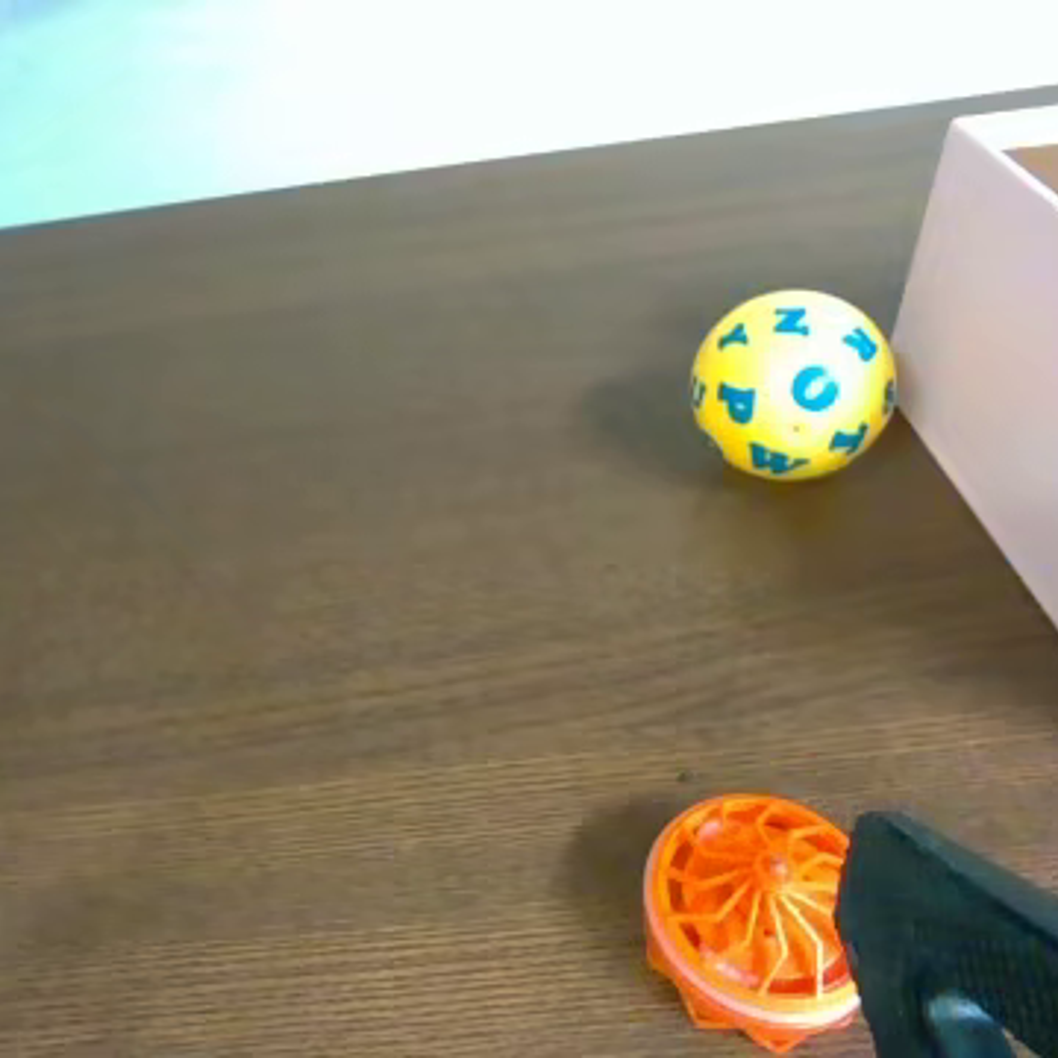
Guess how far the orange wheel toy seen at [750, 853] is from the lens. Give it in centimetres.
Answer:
22.0 cm
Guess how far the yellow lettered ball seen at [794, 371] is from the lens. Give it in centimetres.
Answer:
30.2 cm
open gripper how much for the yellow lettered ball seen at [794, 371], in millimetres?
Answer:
62 mm
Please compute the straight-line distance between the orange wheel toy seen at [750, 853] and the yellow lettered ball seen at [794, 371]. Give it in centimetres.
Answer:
15.6 cm
